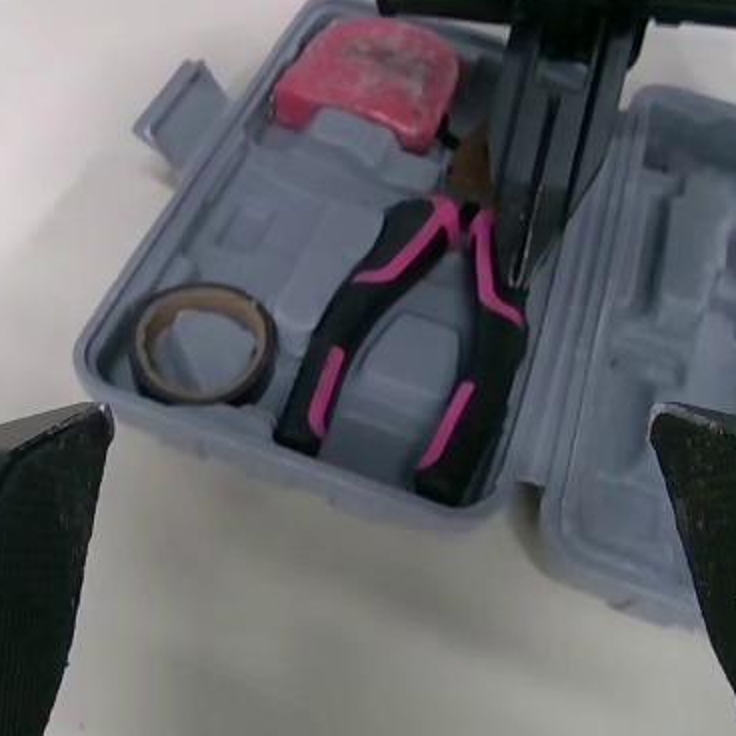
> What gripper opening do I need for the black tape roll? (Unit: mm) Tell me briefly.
40 mm wide.
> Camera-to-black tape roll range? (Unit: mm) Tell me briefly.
Estimated at 233 mm.
